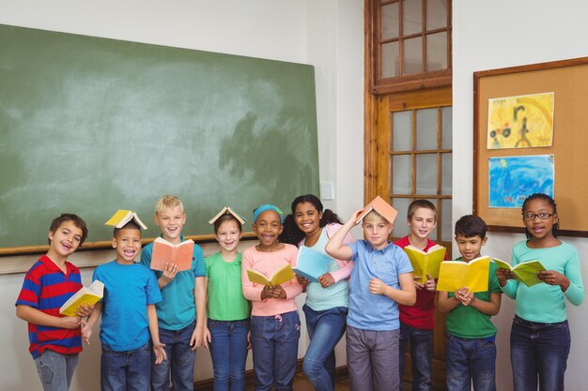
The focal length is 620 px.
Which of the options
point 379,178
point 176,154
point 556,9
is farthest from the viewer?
point 379,178

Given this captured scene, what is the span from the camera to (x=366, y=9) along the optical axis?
4.14 m

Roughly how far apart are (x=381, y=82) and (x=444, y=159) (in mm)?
711

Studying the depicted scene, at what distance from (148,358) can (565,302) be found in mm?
1936

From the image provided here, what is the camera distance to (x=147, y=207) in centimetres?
342

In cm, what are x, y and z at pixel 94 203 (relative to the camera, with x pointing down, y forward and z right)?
(4, 324, -103)

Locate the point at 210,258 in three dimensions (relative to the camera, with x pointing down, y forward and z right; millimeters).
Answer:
(312, 3102, -413)

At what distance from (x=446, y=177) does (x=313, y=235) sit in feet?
3.69

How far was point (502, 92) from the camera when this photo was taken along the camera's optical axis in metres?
3.13

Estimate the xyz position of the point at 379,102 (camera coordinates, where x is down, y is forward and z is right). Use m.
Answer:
(-0.62, 4.16, 0.57)

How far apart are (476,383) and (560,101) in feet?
4.44

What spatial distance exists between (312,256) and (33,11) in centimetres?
186

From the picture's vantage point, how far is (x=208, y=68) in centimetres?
369

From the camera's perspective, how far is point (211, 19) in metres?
3.80

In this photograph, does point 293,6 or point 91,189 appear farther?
point 293,6

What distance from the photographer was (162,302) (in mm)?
2941

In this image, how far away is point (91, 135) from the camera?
10.6 ft

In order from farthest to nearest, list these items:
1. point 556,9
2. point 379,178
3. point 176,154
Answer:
point 379,178 > point 176,154 > point 556,9

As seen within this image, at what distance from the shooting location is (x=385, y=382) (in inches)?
108

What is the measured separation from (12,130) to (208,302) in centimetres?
125

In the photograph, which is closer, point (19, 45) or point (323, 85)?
point (19, 45)

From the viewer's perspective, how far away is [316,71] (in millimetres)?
4180

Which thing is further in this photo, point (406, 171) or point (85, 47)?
point (406, 171)
